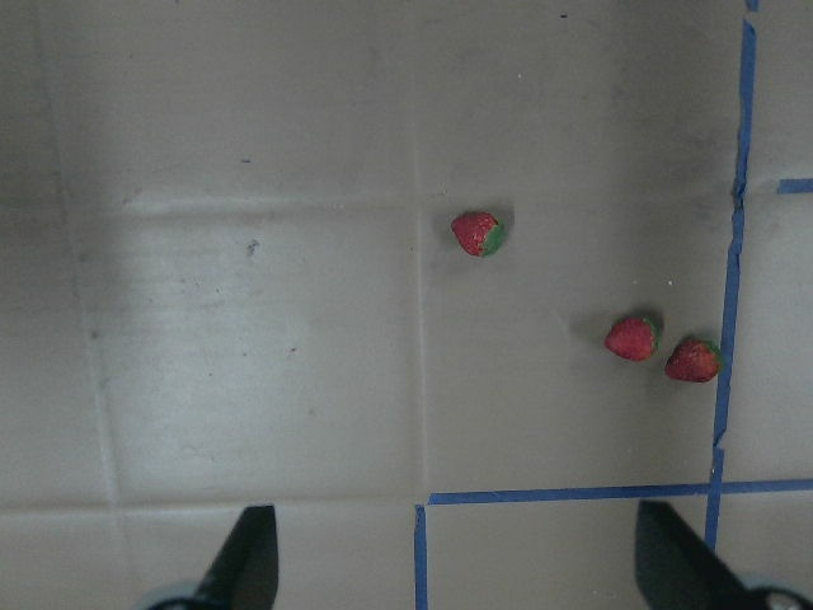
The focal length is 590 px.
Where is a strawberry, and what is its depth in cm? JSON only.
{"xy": [695, 361], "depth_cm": 43.6}
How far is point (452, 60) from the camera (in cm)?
40.5
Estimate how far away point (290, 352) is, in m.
0.451
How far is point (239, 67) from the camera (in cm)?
40.5
